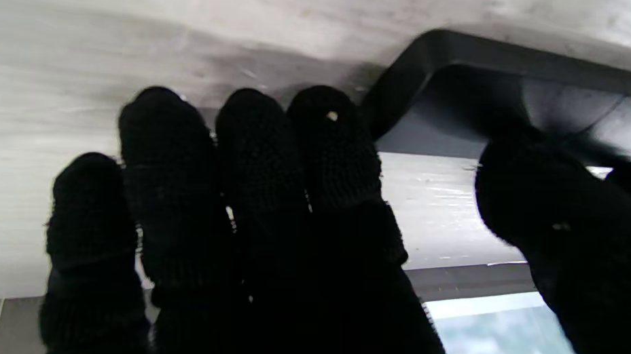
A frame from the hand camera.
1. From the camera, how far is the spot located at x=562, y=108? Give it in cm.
9.0 cm
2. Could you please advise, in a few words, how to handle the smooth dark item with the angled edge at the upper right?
Grip its edge gently.
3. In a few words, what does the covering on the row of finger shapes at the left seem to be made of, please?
Black knitted fabric
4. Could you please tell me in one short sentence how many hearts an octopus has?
An octopus has three hearts.
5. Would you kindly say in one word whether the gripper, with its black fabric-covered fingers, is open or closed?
Open
